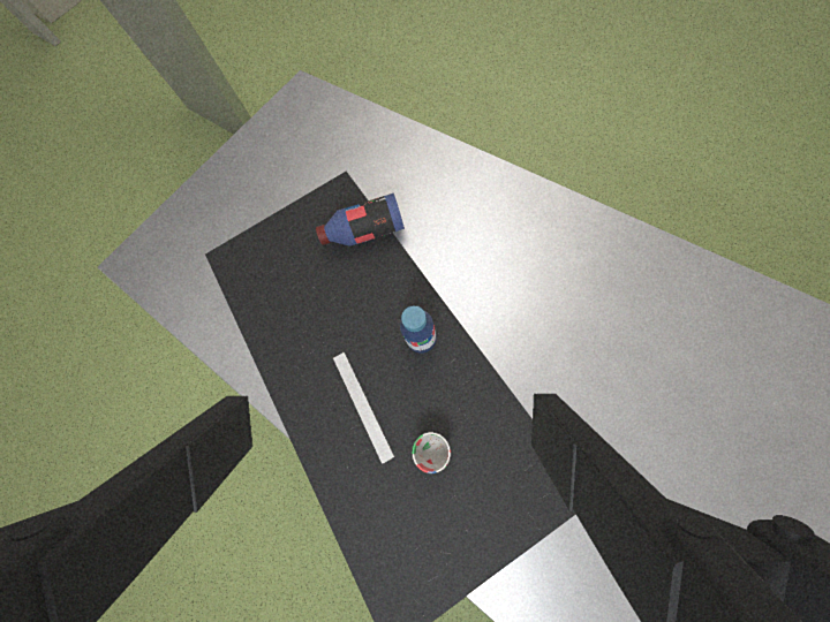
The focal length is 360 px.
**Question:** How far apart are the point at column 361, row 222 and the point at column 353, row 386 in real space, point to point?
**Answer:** ~24.7cm

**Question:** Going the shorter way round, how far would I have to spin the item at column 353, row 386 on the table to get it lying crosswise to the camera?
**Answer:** ~61 deg

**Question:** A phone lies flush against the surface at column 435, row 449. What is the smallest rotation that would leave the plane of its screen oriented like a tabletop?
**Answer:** ~0 deg

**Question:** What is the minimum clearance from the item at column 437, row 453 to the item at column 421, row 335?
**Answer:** ~11.2cm

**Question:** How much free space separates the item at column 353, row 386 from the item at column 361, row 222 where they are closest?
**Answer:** ~17.3cm

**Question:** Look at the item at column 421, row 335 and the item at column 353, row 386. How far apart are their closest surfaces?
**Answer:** ~8.9cm

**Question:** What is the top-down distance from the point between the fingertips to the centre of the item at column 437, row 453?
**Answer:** ~2.1cm

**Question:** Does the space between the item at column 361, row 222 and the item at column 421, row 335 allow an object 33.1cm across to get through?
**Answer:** no

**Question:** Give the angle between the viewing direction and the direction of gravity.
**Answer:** ~22 deg

